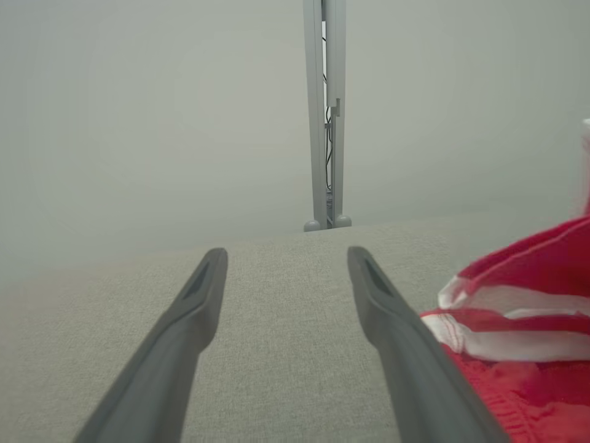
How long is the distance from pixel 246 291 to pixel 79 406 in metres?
0.159

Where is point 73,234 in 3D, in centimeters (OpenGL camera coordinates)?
(-51.8, -2.9, -68.3)

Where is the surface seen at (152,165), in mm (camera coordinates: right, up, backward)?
(-301, 118, -633)

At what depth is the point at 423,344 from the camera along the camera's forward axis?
67mm

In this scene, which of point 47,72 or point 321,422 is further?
point 47,72

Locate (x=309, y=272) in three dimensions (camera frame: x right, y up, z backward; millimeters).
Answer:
(16, -55, -326)

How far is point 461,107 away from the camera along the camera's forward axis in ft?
2.110

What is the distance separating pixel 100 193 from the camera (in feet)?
2.124

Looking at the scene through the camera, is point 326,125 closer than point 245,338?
No

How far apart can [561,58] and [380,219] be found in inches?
19.77

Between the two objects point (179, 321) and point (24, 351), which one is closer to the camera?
point (179, 321)

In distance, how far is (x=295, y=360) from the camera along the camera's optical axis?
0.225 m

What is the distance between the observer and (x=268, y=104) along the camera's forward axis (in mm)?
604

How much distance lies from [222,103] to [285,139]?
0.470 ft

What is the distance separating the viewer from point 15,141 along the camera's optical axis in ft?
1.918

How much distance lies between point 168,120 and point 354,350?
56.2 centimetres

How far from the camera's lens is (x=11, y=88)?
1.791 ft

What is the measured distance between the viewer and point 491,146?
0.687 meters

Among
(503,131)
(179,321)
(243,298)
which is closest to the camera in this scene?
(179,321)

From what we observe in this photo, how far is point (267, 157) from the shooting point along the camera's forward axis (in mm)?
648

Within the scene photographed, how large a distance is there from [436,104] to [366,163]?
0.184 metres

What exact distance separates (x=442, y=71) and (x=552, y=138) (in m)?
0.331

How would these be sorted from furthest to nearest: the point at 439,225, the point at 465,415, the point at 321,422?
the point at 439,225
the point at 321,422
the point at 465,415
